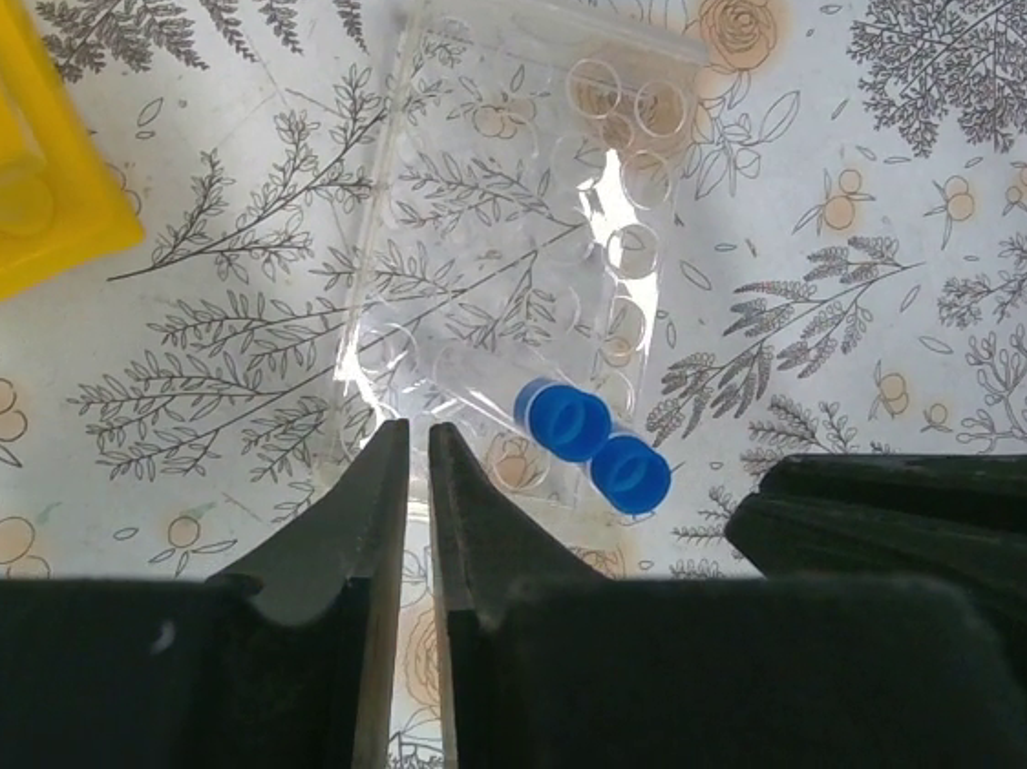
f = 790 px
the blue cap @ <629, 468> depth estimate (mm): 142
estimated width of the blue cap @ <629, 468> (mm): 15
